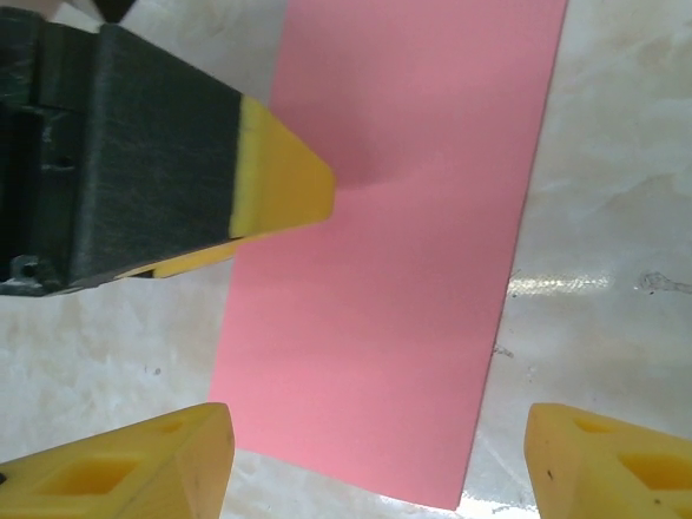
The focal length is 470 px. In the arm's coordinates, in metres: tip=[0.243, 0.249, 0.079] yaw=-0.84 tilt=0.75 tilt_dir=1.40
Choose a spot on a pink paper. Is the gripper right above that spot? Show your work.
Pink paper: pixel (415, 65)
Where the gripper would land: (485, 376)
Error right in the picture ≈ -0.022 m
Error up in the picture ≈ 0.114 m
Picture right, in the arm's axes = (cos(yaw), sin(yaw)) = (cos(-0.84), sin(-0.84)) = (0.667, -0.745)
Picture up, in the arm's axes = (-sin(yaw), cos(yaw)) = (0.745, 0.667)
Move = error right × picture right + error up × picture up = -0.022 × (0.667, -0.745) + 0.114 × (0.745, 0.667) = (0.070, 0.092) m
Goal = tip + move = (0.243, 0.249) + (0.070, 0.092) = (0.313, 0.341) m
Length of the move = √(0.070² + 0.092²) = 0.116 m
Lined up (within 0.02 m)? 0.116 ≥ 0.02, so no
